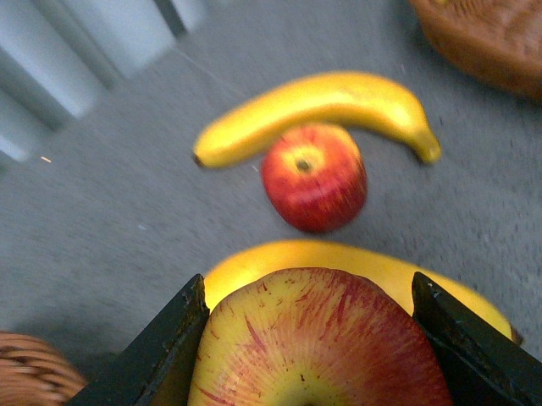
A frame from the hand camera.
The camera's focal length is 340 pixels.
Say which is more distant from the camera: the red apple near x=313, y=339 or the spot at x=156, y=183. spot at x=156, y=183
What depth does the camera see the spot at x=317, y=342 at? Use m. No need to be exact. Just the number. 0.07
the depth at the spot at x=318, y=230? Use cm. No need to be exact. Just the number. 22
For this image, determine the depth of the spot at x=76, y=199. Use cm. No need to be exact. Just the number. 33
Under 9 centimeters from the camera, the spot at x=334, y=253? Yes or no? no
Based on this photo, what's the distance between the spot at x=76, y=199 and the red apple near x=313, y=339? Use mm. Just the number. 327
